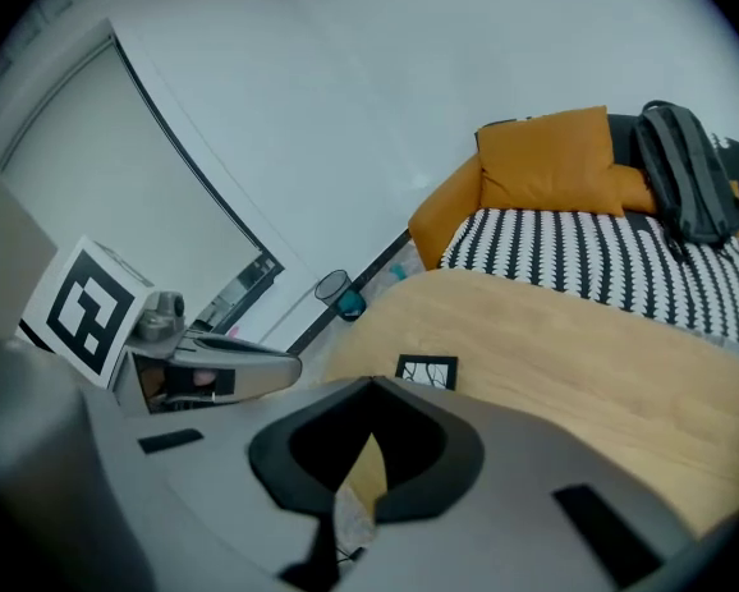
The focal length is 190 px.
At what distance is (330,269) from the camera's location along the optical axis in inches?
45.14

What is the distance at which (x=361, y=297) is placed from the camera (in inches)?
46.06

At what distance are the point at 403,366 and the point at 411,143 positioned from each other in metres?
1.202

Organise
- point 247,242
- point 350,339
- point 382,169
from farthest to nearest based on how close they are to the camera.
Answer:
1. point 382,169
2. point 247,242
3. point 350,339

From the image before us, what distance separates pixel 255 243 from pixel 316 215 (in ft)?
1.220

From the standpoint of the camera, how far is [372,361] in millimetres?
396

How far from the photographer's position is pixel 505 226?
52.4 cm

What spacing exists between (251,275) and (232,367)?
4.048 ft

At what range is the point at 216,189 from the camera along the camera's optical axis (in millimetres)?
708

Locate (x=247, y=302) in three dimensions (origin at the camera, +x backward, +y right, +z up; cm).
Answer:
(-116.2, -81.1, -4.9)

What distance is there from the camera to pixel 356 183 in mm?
1042

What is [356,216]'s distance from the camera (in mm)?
1121

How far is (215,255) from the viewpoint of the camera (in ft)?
2.792

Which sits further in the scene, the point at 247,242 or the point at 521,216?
the point at 247,242

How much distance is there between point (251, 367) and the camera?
0.378ft

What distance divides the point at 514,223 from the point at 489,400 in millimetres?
557

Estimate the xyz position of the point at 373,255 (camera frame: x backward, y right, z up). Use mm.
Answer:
(-1285, 30, 278)

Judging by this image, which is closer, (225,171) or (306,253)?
(225,171)

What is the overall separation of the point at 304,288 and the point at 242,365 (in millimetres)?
1011

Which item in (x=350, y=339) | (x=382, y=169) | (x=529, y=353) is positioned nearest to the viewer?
(x=529, y=353)

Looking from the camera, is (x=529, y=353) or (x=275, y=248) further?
(x=275, y=248)

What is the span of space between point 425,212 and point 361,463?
2.067ft

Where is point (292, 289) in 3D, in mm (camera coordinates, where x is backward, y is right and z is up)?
(-1082, -452, 35)
